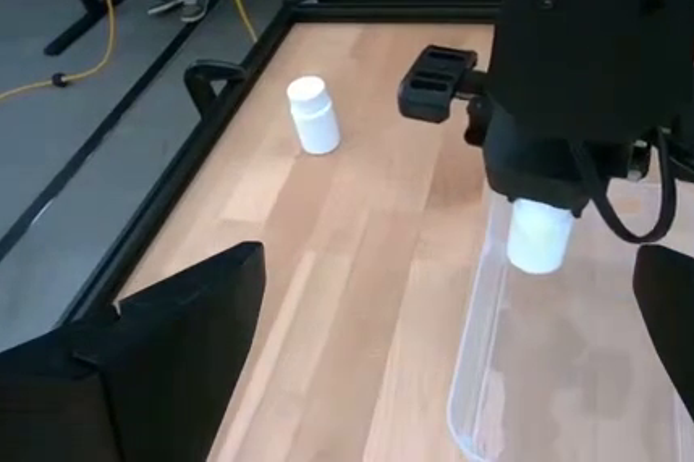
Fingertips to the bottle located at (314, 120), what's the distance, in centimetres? That's about 41.2 centimetres.
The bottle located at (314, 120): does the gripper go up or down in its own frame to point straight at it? It's down.
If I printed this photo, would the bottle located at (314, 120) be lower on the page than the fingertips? No.
